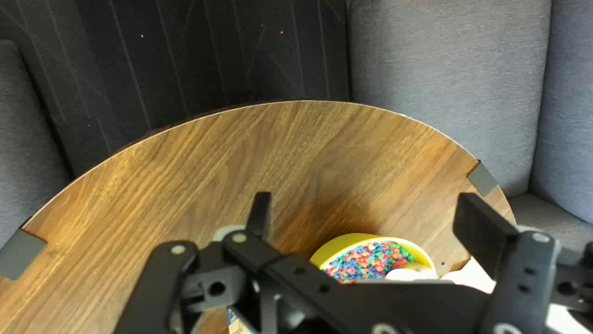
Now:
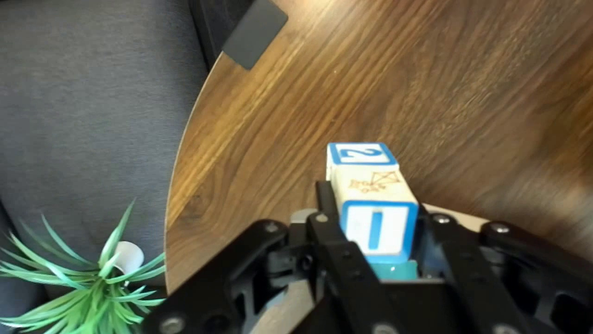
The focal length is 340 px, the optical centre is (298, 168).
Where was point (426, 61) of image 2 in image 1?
hidden
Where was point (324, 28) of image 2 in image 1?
[81, 246]
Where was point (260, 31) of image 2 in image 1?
[23, 254]
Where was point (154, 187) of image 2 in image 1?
out of view
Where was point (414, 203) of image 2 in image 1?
moved
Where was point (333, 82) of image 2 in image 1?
[94, 279]
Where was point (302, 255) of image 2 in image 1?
on the gripper
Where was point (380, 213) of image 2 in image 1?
out of view
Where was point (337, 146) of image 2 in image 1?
out of view
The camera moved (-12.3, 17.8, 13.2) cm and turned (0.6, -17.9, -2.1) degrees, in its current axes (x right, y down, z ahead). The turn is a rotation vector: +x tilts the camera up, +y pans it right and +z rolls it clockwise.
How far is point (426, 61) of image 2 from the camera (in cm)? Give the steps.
In image 1: hidden, so can't triangulate
Estimated depth ≈ 25.6 cm
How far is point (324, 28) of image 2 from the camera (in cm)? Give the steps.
In image 1: (81, 246)
Lens distortion: small
Corrected for the turn = (81, 246) rotated by (-0.6, 17.9, 2.1) degrees = (207, 234)
Parallax in y = 234 − 28 = 206 px
Pixels from centre = 234 − 168 = 66 px
Depth = (focal length × move down − pixels from centre × move ahead) ÷ parallax = (340 × 17.8 − 66 × 13.2) ÷ 206 = (6052 − 871.2) ÷ 206 = 5180.8 ÷ 206 = 25.1 cm
